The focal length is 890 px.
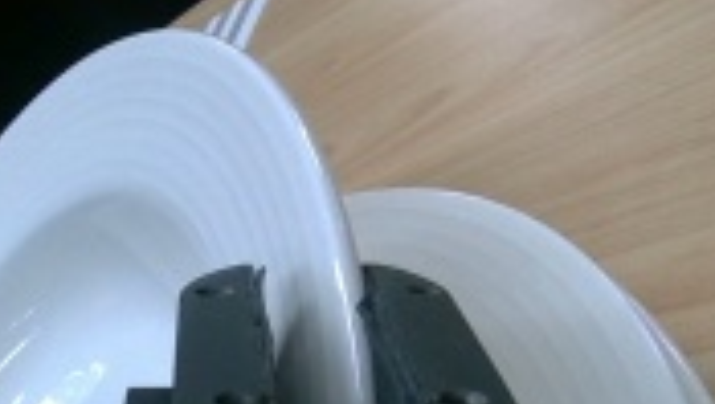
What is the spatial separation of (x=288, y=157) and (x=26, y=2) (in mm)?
1341

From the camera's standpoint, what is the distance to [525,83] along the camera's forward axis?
0.27 meters

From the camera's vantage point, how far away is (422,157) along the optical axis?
28.3 centimetres

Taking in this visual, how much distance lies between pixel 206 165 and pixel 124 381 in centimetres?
5.9

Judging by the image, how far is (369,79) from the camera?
34.6 centimetres

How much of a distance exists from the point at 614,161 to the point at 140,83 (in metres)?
0.12

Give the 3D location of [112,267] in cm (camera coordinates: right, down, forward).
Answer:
(-5.5, 1.5, 19.3)

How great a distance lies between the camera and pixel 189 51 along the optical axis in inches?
6.69

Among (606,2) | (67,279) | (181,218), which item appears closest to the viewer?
(181,218)

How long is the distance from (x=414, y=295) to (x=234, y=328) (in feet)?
0.07

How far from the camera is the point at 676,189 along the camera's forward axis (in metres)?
0.20

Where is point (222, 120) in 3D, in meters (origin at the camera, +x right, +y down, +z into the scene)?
(-0.024, -0.014, 0.156)

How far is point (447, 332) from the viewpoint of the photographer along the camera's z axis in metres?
0.09

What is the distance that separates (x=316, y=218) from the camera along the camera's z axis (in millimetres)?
103

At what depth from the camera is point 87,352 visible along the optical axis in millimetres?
200

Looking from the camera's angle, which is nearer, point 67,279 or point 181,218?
point 181,218

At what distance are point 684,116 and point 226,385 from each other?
0.17m

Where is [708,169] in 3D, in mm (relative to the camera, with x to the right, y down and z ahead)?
(74, -6, 203)

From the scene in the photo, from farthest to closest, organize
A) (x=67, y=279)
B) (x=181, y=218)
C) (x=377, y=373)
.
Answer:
1. (x=67, y=279)
2. (x=181, y=218)
3. (x=377, y=373)

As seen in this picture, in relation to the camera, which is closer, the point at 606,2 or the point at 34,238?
the point at 34,238

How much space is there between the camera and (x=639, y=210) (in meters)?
0.21

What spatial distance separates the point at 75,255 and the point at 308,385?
0.402ft
